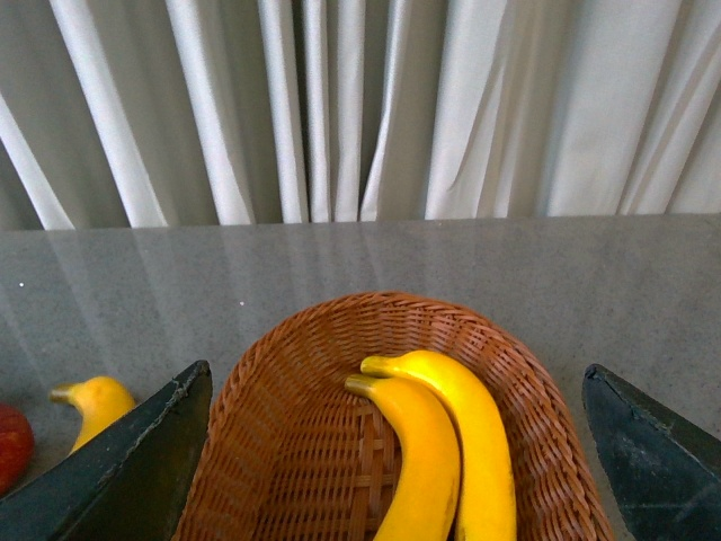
What forward distance along the gripper's axis separates the fingertips from the large banana at pixel [421, 510]? Round it. 7 cm more.
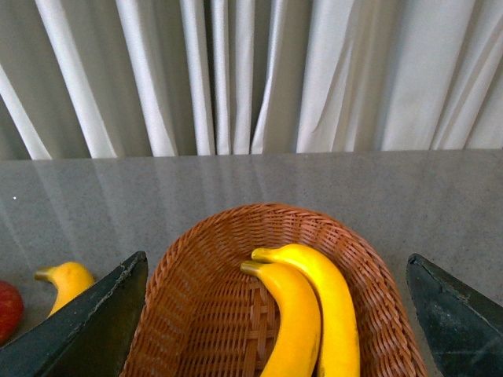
What forward distance along the gripper's axis separates the fingertips from the apple? Round it. 15 cm more.
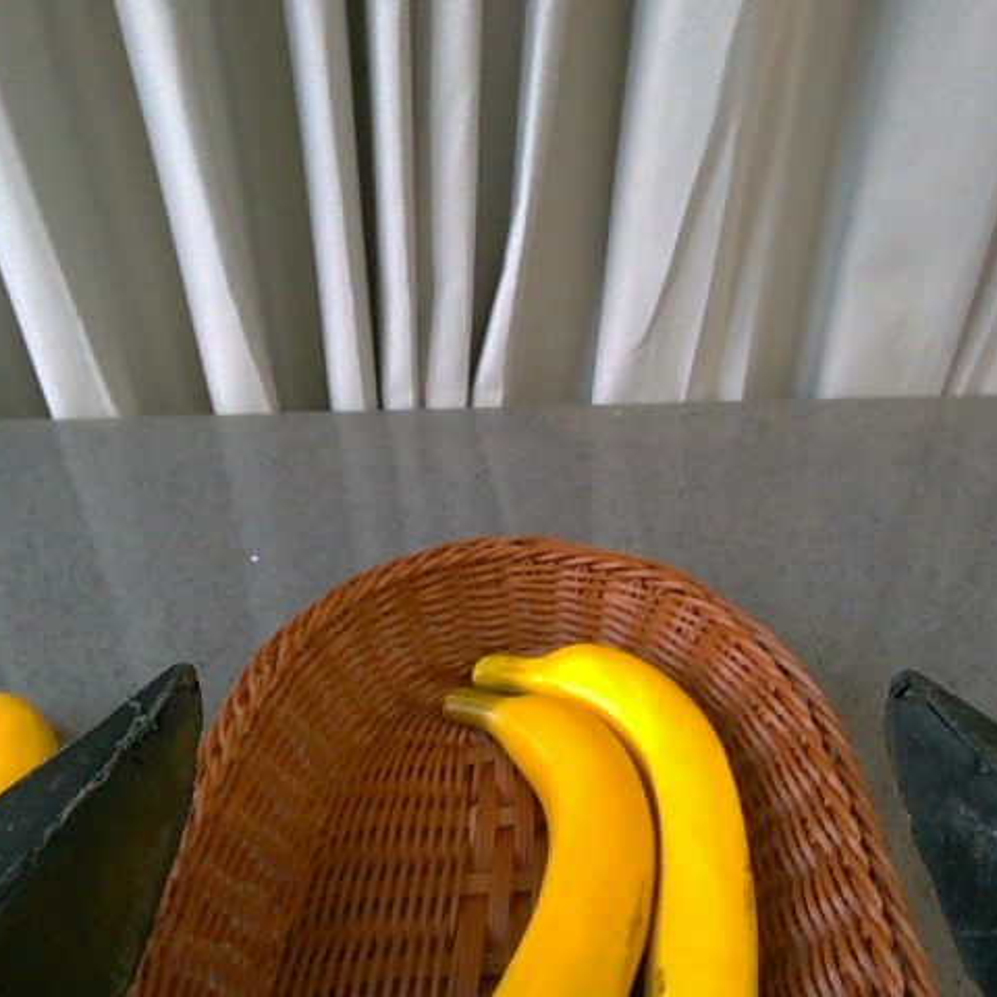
What forward distance along the gripper's axis separates the fingertips from the curved banana at pixel [584, 939]? Round it. 7 cm more.
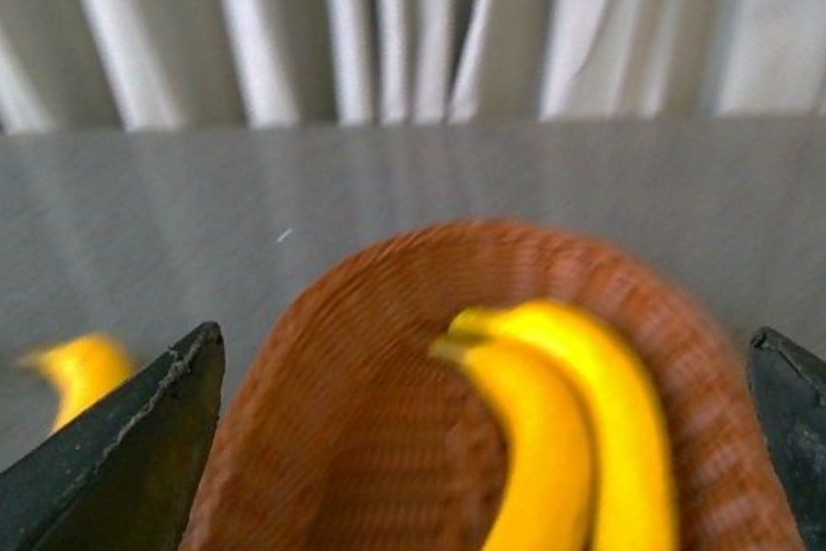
What forward distance along the gripper's axis separates the fingertips from the large banana at pixel [86, 366]? Round it. 18 cm more.
